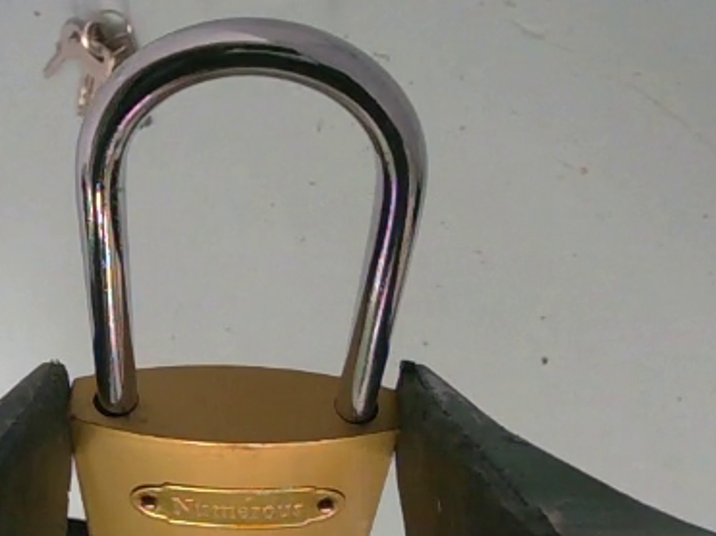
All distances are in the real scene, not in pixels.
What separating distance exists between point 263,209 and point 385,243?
23.2 cm

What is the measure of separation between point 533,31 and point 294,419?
20.2 centimetres

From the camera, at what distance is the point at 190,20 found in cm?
33.7

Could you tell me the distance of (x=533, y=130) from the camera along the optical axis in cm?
31.1

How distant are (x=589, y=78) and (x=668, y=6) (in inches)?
1.25

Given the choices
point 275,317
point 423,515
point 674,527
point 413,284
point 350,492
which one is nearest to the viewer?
point 674,527

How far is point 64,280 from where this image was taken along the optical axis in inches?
16.15

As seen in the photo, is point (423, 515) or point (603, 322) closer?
point (423, 515)

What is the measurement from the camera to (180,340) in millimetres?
399

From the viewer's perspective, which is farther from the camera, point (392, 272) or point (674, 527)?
point (392, 272)

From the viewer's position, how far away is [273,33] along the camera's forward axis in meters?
0.114

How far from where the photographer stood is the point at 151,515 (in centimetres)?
14.5

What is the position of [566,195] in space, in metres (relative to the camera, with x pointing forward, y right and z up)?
(0.316, 0.074, 0.026)

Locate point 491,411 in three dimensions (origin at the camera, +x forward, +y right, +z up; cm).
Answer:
(36.0, 5.4, -6.1)

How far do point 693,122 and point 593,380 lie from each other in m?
0.105

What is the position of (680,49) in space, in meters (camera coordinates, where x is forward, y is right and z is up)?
(0.288, 0.103, 0.071)

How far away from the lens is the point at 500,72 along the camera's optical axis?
1.008 ft

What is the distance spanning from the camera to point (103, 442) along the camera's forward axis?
138 millimetres

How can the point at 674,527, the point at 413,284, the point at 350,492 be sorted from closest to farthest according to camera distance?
the point at 674,527
the point at 350,492
the point at 413,284

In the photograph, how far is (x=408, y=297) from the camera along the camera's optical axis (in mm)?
352

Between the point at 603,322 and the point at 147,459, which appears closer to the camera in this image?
the point at 147,459

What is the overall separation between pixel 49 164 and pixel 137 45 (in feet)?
0.265

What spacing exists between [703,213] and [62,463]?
250mm
